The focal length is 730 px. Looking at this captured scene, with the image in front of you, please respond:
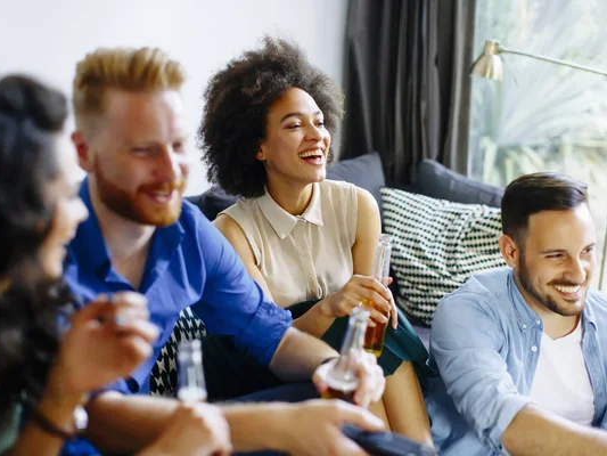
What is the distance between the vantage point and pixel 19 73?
108cm

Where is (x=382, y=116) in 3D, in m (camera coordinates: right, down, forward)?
(0.37, -0.52, 3.43)

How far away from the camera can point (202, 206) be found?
2328mm

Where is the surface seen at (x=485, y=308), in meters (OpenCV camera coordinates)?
(0.44, 0.19, 1.75)

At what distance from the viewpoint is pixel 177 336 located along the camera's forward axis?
188 cm

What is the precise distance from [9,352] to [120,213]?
41 centimetres

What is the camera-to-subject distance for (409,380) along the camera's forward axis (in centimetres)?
178

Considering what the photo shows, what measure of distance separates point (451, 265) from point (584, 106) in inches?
45.2

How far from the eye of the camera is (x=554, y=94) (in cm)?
326

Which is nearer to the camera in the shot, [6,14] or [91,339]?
[91,339]

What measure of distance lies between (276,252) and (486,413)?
77cm

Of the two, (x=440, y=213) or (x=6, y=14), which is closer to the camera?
(x=6, y=14)

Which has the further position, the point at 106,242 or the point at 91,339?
the point at 106,242

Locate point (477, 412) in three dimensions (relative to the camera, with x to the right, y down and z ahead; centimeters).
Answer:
(38, 40, 160)

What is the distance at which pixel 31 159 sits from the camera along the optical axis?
99cm

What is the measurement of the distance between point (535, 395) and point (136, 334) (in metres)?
1.12

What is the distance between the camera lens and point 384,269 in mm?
1680

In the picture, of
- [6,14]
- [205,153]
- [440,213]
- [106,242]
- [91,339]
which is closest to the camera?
[91,339]

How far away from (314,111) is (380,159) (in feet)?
4.51

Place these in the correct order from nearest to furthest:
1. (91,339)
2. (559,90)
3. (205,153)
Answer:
(91,339) < (205,153) < (559,90)

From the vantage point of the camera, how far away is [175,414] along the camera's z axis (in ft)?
3.62

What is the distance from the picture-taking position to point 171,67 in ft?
4.46

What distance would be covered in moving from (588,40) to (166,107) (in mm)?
2416
